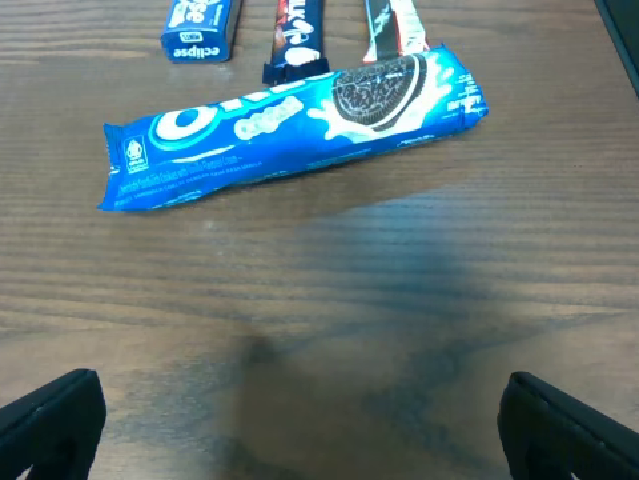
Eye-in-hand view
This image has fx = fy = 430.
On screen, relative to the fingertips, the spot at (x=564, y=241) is higher.
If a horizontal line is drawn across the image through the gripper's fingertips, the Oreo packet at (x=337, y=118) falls above it.
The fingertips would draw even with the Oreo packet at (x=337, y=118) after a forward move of 13 centimeters.
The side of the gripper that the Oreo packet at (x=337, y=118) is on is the right.
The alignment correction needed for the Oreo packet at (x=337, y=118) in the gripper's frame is 2 centimeters right and 4 centimeters up.
